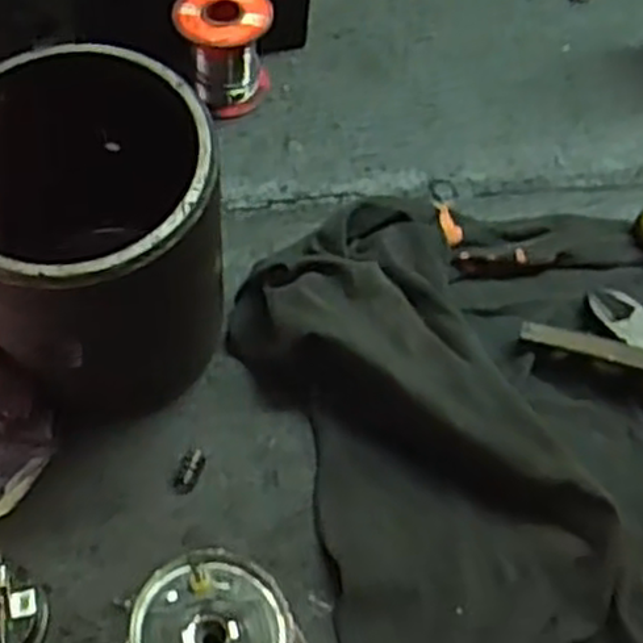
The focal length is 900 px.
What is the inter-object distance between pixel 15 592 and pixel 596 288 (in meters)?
0.302

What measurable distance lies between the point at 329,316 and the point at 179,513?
0.358ft

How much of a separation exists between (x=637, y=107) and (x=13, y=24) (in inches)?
13.95

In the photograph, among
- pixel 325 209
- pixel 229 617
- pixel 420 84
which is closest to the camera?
pixel 229 617

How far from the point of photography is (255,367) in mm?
426

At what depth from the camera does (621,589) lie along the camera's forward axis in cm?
38.2

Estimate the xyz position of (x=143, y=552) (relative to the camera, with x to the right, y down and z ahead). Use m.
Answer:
(-0.076, 0.097, 0.382)

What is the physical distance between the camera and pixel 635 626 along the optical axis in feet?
1.226

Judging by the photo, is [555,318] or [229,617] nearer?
[229,617]

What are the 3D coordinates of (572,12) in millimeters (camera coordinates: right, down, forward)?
(155, -196, 588)

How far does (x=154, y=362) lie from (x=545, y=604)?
19.1 centimetres

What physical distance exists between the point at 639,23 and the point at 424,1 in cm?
13.0

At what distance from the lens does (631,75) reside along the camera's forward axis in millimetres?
558

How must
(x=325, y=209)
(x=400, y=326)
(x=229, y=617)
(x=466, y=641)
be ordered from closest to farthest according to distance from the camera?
(x=229, y=617) → (x=466, y=641) → (x=400, y=326) → (x=325, y=209)

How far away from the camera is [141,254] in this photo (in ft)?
0.994

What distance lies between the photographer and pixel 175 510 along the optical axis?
397 millimetres

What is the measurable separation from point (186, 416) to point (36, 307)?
0.105 meters

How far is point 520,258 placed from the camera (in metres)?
0.459

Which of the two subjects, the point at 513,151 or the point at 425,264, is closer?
the point at 425,264

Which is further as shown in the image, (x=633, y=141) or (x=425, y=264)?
(x=633, y=141)

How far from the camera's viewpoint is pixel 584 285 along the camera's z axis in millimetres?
464

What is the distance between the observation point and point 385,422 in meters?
0.403

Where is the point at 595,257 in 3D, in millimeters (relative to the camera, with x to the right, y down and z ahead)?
(132, -33, 471)
